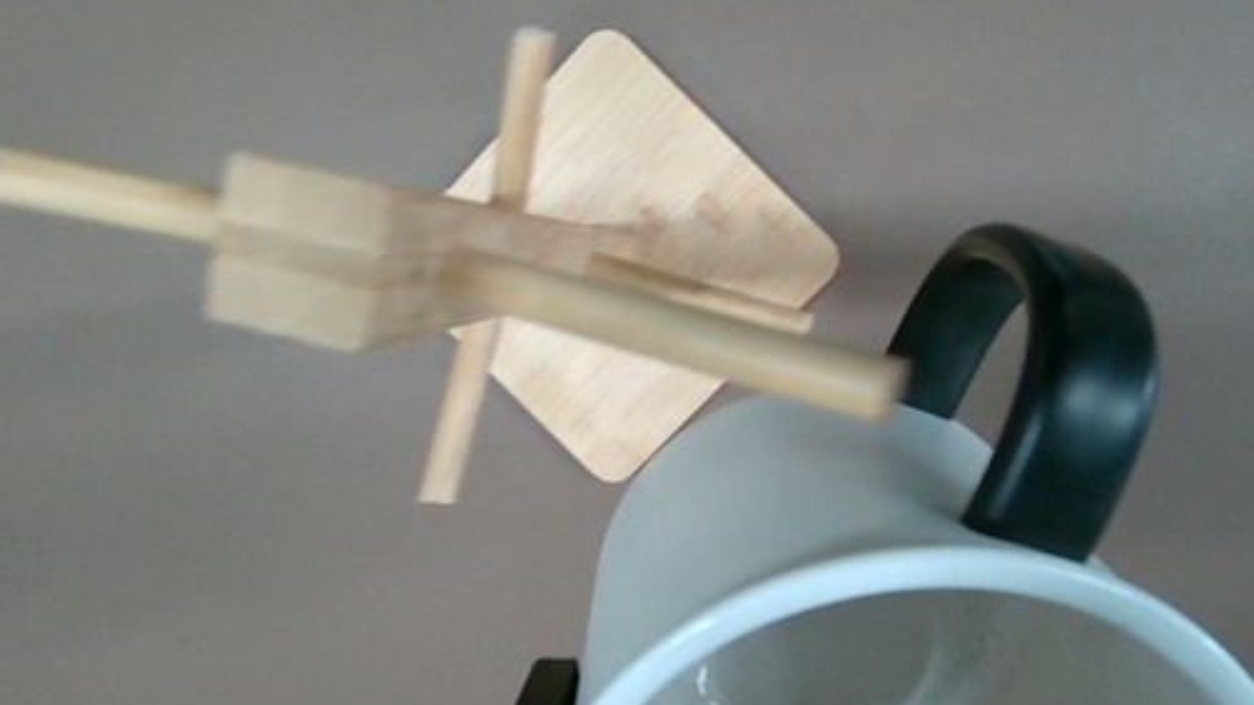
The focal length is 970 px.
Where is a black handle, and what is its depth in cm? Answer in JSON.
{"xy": [1055, 479], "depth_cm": 10.7}
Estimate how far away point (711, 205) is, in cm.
45.6
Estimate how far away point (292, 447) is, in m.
0.50
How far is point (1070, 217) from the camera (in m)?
0.45
